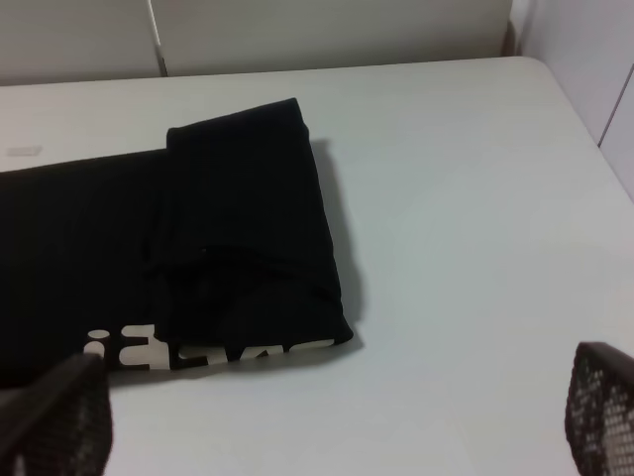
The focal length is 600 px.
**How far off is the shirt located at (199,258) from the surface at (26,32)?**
The shirt located at (199,258) lies at a distance from the surface at (26,32) of about 426 mm.

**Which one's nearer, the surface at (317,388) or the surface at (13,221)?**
Weighing the surface at (317,388) against the surface at (13,221) for camera distance, the nearer is the surface at (317,388).

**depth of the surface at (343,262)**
The scene depth at the surface at (343,262) is 485 mm.

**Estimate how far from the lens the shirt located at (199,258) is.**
The shirt located at (199,258) lies at roughly 418 mm from the camera.

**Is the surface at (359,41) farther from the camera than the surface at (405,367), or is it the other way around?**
Of the surface at (359,41) and the surface at (405,367), the one with the larger depth is the surface at (359,41).

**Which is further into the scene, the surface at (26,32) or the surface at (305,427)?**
Between the surface at (26,32) and the surface at (305,427), the one lying at greater depth is the surface at (26,32).

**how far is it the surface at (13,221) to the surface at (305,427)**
The direct distance between the surface at (13,221) and the surface at (305,427) works out to 307 mm.

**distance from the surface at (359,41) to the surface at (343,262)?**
As the crow flies, the surface at (359,41) to the surface at (343,262) is 341 mm.

